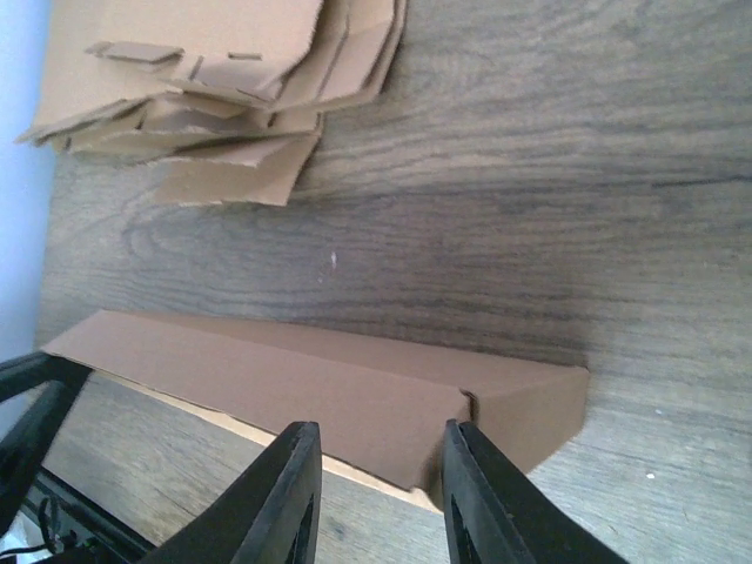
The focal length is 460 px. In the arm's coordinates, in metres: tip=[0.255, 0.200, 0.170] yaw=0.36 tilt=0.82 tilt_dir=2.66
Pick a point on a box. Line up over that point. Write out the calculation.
Box: pixel (382, 396)
Spot straight below the gripper: (397, 442)
Error right in the picture ≈ -0.013 m
Error up in the picture ≈ 0.008 m
Picture right, in the arm's axes = (cos(yaw), sin(yaw)) = (cos(0.36), sin(0.36)) = (0.936, 0.352)
Picture up, in the arm's axes = (-sin(yaw), cos(yaw)) = (-0.352, 0.936)
Move = error right × picture right + error up × picture up = -0.013 × (0.936, 0.352) + 0.008 × (-0.352, 0.936) = (-0.015, 0.003) m
New position = tip + move = (0.255, 0.200) + (-0.015, 0.003) = (0.240, 0.203) m
Distance to move = √((-0.015)² + 0.003²) = 0.015 m
Lined up to begin with (within 0.02 m)? 0.015 < 0.02, so yes
